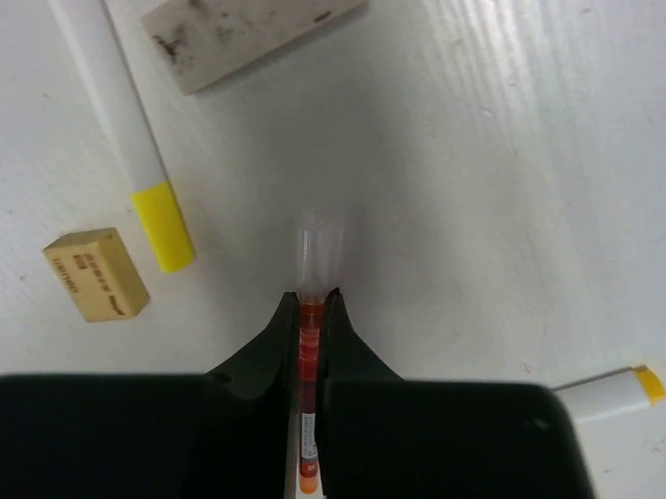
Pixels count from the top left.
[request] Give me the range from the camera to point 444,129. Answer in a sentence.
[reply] The z-distance from the camera to point 444,129 is 116 millimetres.
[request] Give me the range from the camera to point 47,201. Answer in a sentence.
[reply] The z-distance from the camera to point 47,201 is 141 millimetres.
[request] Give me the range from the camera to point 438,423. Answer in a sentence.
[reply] The z-distance from the camera to point 438,423 is 32 millimetres.
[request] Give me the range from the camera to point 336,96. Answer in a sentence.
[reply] The z-distance from the camera to point 336,96 is 114 millimetres.
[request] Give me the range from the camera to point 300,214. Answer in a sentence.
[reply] The z-distance from the camera to point 300,214 is 134 millimetres.
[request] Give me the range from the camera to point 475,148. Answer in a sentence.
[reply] The z-distance from the camera to point 475,148 is 118 millimetres.
